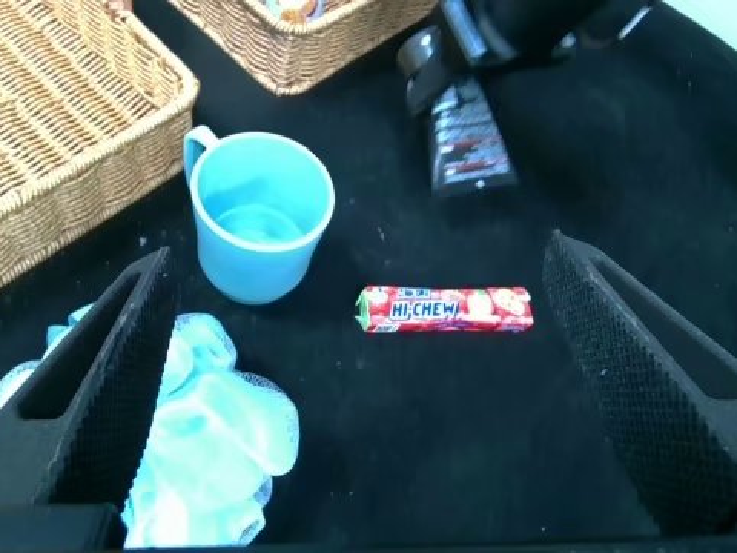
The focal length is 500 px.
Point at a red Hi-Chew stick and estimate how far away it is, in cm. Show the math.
Location: (396, 309)
Edge pixels: (358, 309), (530, 309)
Size in pixels = 530 − 358 = 172 px
True size ≈ 12.8 cm
Distance = focal length × true size ÷ size in pixels = 500 × 12.8 ÷ 172 = 37.2 cm
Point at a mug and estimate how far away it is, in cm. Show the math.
Location: (260, 183)
Edge pixels: (259, 132), (259, 303)
Size in pixels = 303 − 132 = 171 px
True size ≈ 10.7 cm
Distance = focal length × true size ÷ size in pixels = 500 × 10.7 ÷ 171 = 31.3 cm
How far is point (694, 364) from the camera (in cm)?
8.4
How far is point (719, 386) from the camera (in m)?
0.08
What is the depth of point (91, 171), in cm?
29.9
